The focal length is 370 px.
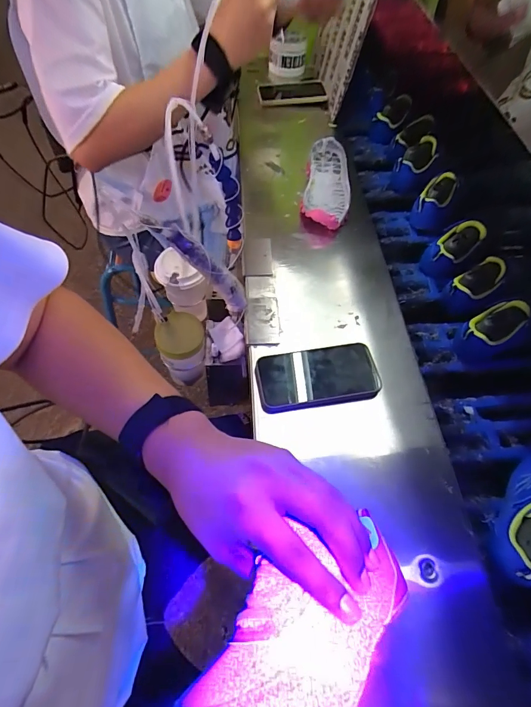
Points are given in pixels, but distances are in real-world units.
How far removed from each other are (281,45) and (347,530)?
123.2 centimetres

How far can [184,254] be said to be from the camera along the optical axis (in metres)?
0.475

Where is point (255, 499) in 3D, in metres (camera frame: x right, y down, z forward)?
(-0.006, 0.086, 0.220)

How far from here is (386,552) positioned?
26.8 cm

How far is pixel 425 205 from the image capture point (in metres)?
0.724

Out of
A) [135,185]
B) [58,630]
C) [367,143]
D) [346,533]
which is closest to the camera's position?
[346,533]

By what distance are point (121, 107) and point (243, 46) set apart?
22.8 centimetres

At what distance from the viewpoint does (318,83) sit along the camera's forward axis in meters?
1.013

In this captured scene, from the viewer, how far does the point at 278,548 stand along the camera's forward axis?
21.3cm

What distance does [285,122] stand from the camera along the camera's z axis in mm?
1026

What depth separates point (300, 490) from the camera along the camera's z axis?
0.228 metres

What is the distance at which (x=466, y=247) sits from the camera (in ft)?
2.159

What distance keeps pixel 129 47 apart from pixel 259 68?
674mm

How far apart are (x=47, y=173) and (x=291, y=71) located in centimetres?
71.2

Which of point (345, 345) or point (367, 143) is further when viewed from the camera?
point (367, 143)

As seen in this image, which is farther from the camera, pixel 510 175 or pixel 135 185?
pixel 510 175

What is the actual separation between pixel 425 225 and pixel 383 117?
34.8 centimetres

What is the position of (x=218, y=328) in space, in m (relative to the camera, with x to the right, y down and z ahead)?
(-0.078, -0.041, 0.613)

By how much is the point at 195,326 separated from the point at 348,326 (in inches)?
9.29

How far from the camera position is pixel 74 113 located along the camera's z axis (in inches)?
18.85

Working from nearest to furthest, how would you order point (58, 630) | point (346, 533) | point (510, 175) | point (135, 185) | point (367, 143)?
point (346, 533) < point (58, 630) < point (135, 185) < point (510, 175) < point (367, 143)

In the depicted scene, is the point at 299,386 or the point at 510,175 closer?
the point at 299,386

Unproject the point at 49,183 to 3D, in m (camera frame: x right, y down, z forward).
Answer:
(-0.594, -0.469, 1.032)
